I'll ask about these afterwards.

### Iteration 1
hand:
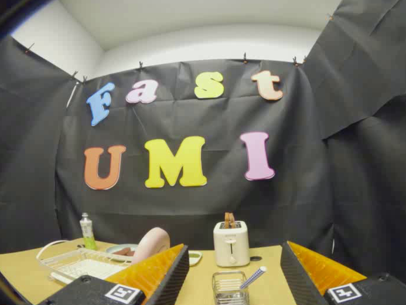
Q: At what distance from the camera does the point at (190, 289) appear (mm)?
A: approximately 371mm
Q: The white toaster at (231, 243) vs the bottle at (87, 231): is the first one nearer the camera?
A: yes
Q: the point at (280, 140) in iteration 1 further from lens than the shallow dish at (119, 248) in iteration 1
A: yes
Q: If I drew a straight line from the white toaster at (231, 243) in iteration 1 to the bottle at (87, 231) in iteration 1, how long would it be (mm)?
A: approximately 653mm

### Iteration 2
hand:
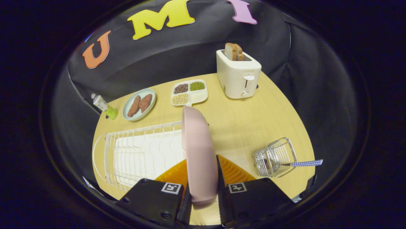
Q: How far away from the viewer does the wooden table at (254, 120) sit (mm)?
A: approximately 340mm
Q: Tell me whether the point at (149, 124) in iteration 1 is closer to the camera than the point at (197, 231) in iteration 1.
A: no
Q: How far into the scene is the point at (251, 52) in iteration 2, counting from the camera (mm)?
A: approximately 491mm
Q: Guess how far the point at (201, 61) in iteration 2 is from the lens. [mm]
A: approximately 519mm
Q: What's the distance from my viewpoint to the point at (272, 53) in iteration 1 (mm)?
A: approximately 1235mm
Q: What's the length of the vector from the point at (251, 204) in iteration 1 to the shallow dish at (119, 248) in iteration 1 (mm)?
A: approximately 727mm
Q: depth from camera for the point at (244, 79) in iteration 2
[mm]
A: approximately 299mm
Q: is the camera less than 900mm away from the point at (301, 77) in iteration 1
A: no
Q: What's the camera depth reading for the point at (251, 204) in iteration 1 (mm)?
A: approximately 924mm
